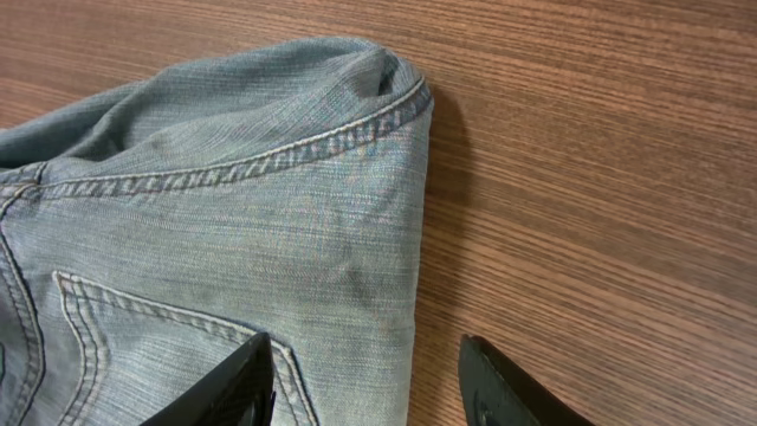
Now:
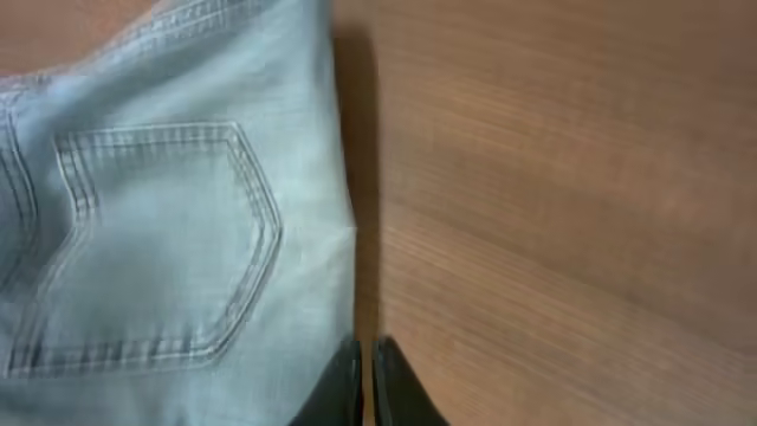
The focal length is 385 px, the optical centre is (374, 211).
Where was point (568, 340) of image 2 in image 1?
[635, 330]
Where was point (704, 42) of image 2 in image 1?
out of view
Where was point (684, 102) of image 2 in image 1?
out of view
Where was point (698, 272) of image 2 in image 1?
out of view
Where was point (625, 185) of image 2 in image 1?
[717, 108]
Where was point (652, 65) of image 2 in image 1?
out of view
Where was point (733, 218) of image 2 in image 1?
out of view
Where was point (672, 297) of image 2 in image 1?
out of view
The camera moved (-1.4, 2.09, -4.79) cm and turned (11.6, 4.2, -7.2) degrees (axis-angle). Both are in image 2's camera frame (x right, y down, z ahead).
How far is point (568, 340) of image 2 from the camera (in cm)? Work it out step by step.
In image 1: (635, 330)
Lens distortion: small
Without the rotation = (635, 330) rotated by (-11.6, -4.2, 7.2) degrees = (596, 447)
Parallax in y = 447 - 340 = 107 px
Pixels from centre = 447 - 211 = 236 px
Depth = (focal length * move down - pixels from centre * move ahead) / parallax = (385 * 2.09 - 236 * (-4.79)) / 107 = (804.65 - (-1130.44)) / 107 = 1935.09 / 107 = 18.1 cm
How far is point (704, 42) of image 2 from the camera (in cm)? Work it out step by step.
In image 1: out of view, so can't triangulate
Depth ~ 21.5 cm
